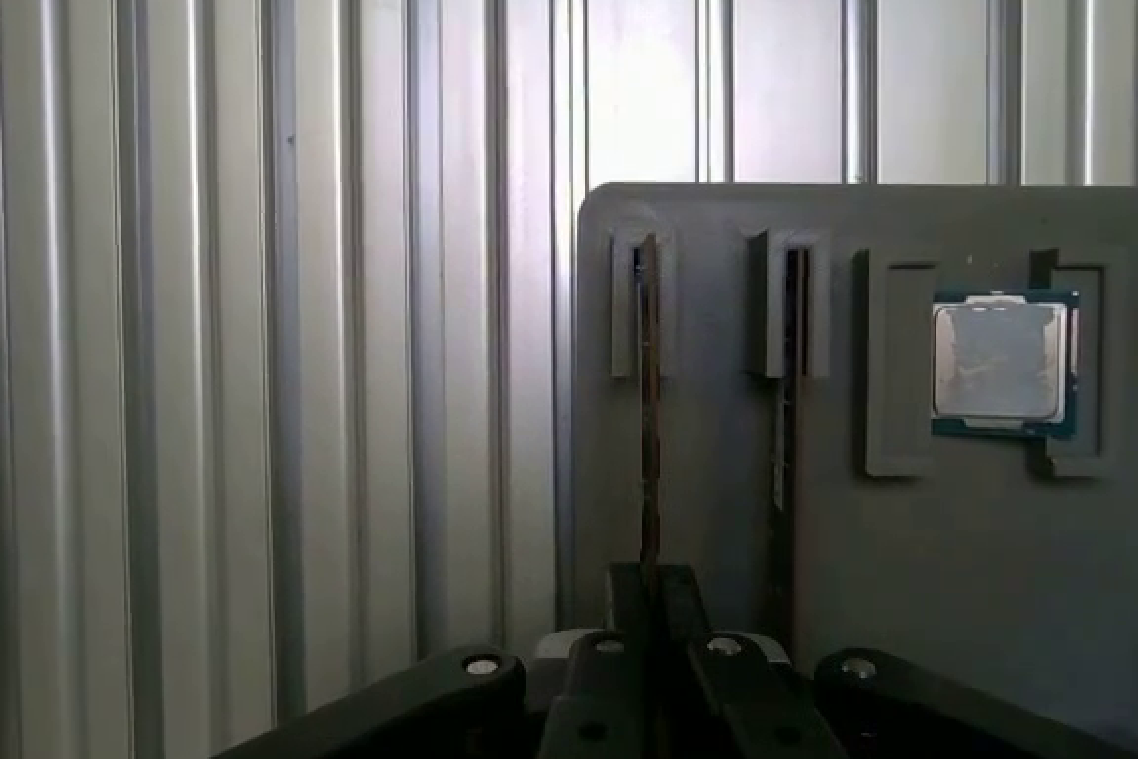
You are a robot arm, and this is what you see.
- To put the processor chip at (1002, 344) at the image centre by sliding the object itself, should it move right or left?
1. right
2. left
- 2
- Viewed in portrait after an anticlockwise quarter-turn, does the processor chip at (1002, 344) lie toward the bottom or top?
1. bottom
2. top
- 2
